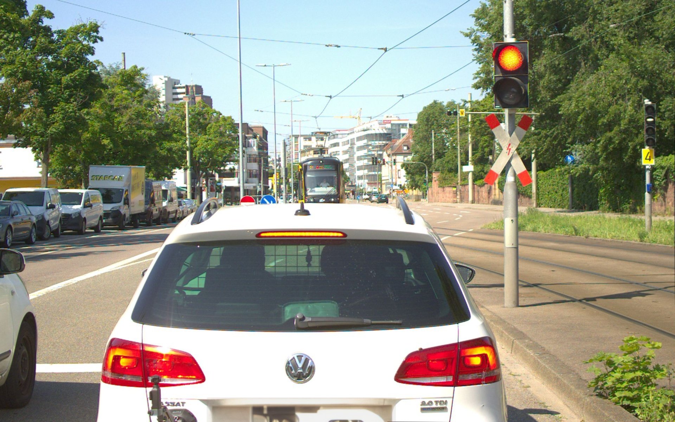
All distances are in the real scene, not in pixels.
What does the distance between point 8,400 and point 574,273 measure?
1285 centimetres

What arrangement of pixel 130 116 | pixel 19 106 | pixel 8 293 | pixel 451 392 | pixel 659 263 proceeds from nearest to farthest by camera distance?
pixel 451 392 < pixel 8 293 < pixel 659 263 < pixel 19 106 < pixel 130 116

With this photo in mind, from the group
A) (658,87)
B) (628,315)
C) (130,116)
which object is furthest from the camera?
(130,116)

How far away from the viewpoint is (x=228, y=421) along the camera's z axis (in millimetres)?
4201

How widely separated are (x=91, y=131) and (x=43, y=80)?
3330 mm

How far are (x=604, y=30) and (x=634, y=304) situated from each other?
4509 cm

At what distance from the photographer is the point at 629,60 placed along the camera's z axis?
52.5 metres

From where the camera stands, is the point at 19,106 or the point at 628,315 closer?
the point at 628,315

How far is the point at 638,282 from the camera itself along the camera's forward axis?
686 inches

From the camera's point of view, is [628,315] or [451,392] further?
[628,315]

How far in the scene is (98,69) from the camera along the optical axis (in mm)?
55249

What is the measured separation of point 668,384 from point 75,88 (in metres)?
50.7

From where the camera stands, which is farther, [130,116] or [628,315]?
[130,116]

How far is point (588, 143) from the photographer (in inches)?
2548

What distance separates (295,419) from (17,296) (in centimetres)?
416

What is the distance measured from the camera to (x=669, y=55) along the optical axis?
1974 inches

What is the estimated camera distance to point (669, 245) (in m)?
27.4

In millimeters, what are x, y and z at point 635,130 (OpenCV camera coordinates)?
(12959, -3257, 51982)

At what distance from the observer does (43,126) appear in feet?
181

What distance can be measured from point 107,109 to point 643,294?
50.4 meters

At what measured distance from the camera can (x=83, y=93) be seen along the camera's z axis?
56.1m

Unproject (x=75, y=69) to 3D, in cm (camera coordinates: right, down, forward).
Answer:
(-1202, -630, 5570)

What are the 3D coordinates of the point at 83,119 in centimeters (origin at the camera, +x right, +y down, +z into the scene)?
(-1148, -395, 5483)
